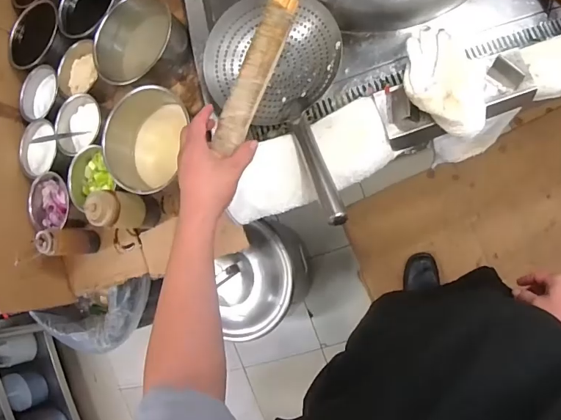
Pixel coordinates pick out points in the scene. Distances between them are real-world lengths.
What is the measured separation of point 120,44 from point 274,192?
0.412m

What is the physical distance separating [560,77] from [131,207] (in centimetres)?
75.7

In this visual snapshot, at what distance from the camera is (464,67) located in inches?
23.94

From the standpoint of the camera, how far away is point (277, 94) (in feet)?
2.478

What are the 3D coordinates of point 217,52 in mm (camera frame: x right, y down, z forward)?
(-116, -265, 740)

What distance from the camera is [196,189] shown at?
0.518m

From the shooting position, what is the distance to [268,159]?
0.711 m

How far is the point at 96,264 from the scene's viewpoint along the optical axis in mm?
828

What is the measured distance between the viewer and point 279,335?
58.28 inches

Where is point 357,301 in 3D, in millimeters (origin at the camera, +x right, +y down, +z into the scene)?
(233, 288, 1381)

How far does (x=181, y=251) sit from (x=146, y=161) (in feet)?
1.144

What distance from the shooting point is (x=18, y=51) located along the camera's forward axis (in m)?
0.836

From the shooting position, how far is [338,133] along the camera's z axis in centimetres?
67.7

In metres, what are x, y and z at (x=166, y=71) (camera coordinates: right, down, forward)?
(-0.216, -0.243, 0.783)

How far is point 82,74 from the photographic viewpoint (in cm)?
82.4
